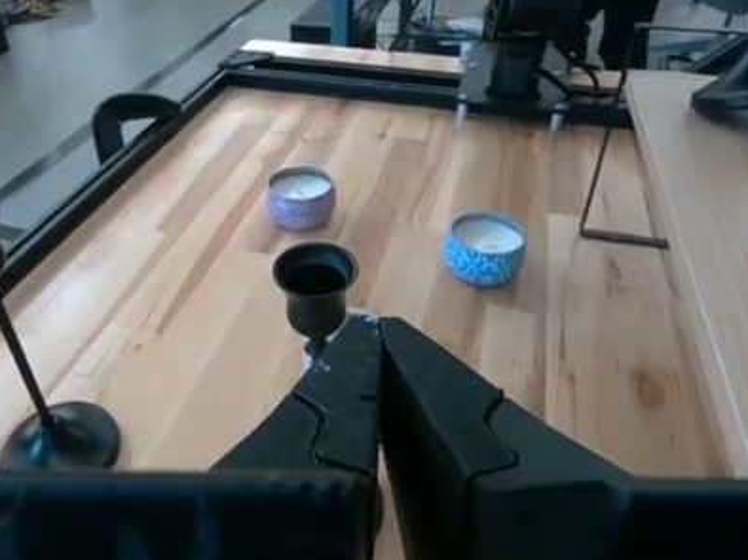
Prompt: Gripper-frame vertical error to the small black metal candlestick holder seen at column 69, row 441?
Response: Down 6.9 inches

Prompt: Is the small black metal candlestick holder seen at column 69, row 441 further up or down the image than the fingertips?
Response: Down

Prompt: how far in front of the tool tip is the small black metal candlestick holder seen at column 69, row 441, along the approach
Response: 8.1 inches

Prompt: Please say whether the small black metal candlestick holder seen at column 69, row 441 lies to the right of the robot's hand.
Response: No

